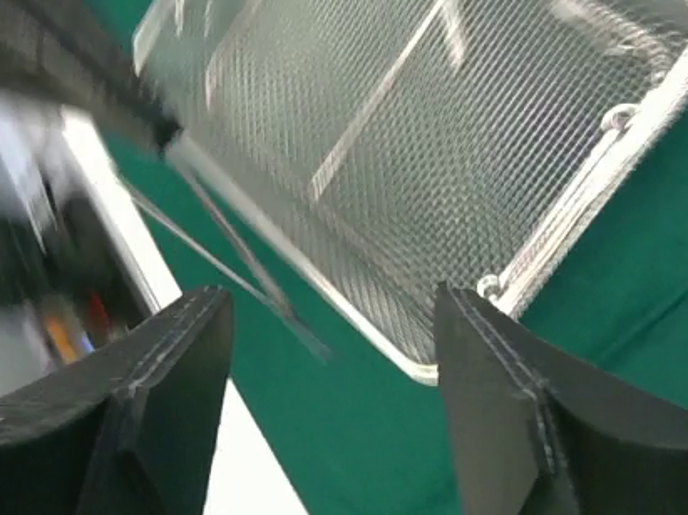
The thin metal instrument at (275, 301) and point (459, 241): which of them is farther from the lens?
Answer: The thin metal instrument at (275, 301).
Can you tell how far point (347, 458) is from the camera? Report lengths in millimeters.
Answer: 471 mm.
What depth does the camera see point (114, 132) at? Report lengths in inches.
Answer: 6.7 in.
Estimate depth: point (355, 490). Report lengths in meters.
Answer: 0.467 m.
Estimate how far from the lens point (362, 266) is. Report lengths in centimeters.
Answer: 46.9 cm.
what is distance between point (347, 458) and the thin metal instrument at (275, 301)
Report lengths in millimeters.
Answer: 126 mm.
